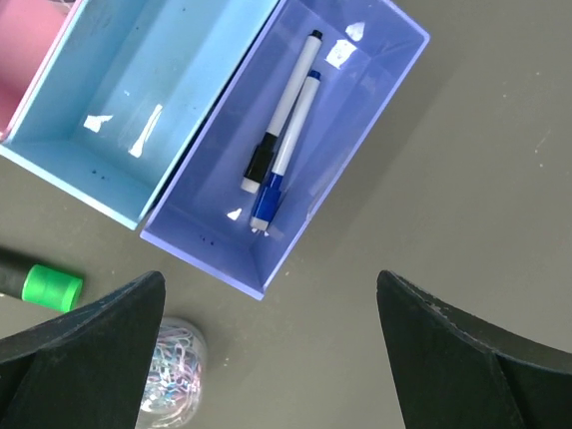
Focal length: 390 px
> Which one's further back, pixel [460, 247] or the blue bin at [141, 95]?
pixel [460, 247]
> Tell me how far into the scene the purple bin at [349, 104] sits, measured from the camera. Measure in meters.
0.260m.
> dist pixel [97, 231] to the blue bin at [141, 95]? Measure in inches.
About 3.9in.
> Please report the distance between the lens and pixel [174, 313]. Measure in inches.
Close to 11.4in.
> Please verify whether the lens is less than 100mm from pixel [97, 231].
No
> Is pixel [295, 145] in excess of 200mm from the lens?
Yes
